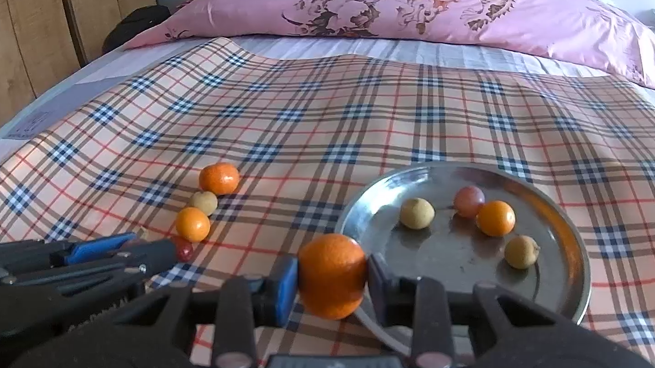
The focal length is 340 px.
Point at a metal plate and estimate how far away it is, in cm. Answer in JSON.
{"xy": [565, 282], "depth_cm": 22.2}
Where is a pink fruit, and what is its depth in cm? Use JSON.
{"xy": [468, 200], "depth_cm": 29.3}
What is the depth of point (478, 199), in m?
0.291
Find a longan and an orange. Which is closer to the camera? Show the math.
Longan: at (416, 212), depth ~ 28.7 cm
Orange: at (332, 275), depth ~ 13.3 cm
Compare the depths: 13.3 < 28.7
Answer: orange
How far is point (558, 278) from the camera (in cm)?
22.9
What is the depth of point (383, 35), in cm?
77.8
